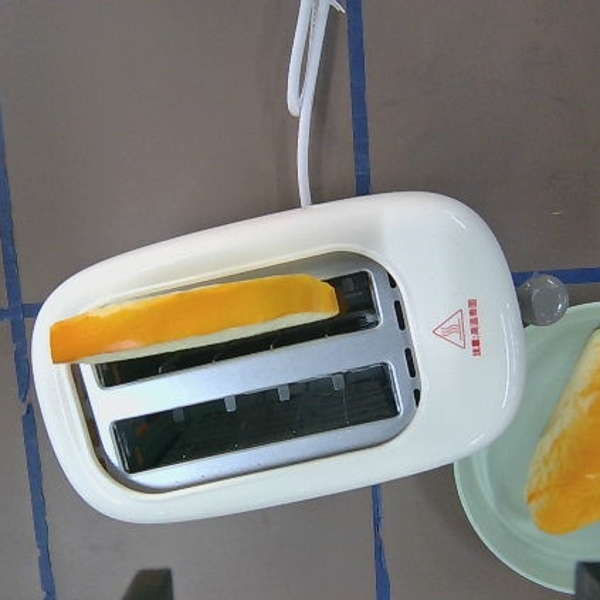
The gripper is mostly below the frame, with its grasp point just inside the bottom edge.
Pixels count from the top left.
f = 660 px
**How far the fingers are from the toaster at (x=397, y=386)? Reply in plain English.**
The gap from the gripper tips to the toaster is around 14 centimetres.

